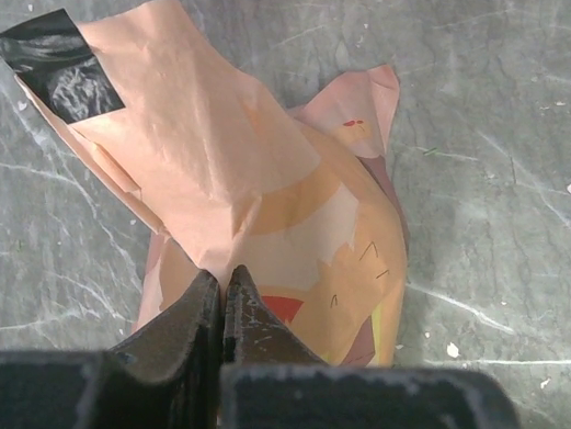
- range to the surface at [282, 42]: 11.5 inches
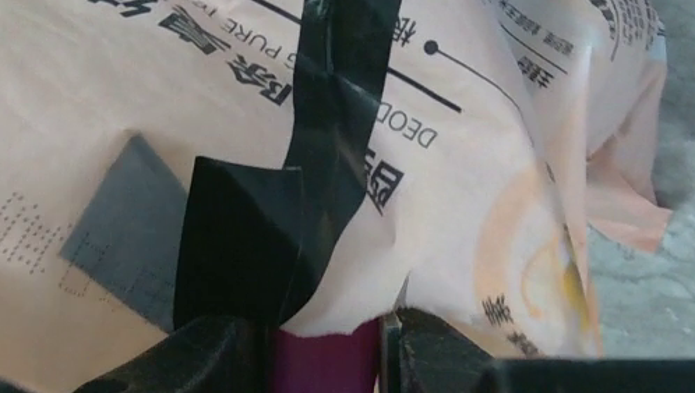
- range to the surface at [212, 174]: 3.9 inches
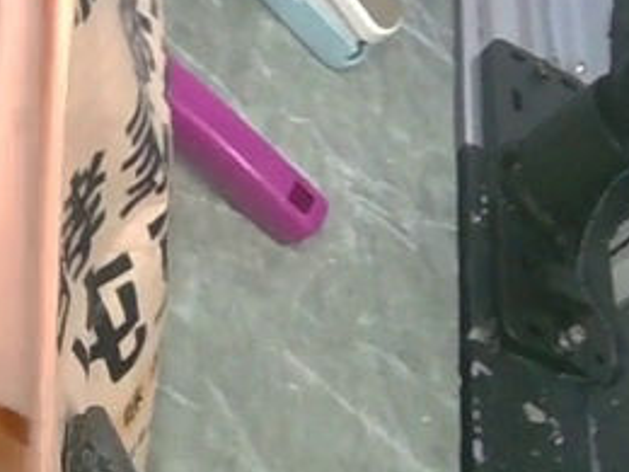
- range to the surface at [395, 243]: 19.4 inches
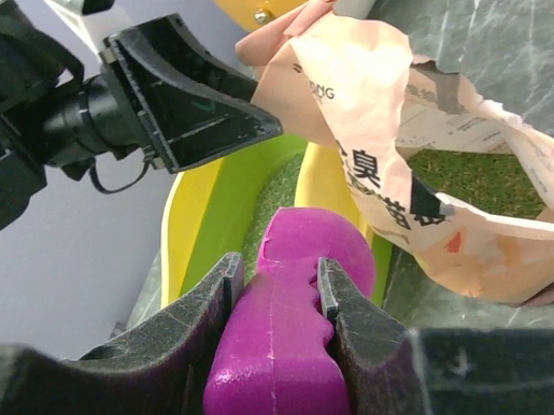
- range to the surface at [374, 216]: 13.3 inches
